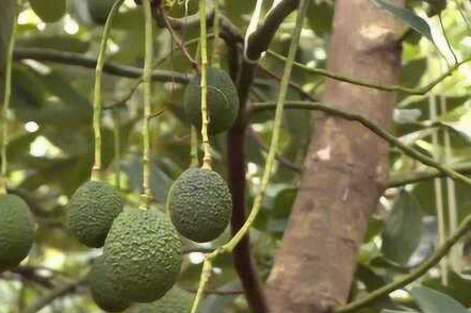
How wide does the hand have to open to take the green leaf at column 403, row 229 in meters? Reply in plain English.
The green leaf at column 403, row 229: about 0.05m.
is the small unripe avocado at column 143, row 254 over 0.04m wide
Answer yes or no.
Yes
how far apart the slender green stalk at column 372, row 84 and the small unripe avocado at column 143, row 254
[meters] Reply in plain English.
My estimate is 0.36m.
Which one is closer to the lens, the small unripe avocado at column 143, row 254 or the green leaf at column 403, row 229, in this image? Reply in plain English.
The closer one is the small unripe avocado.
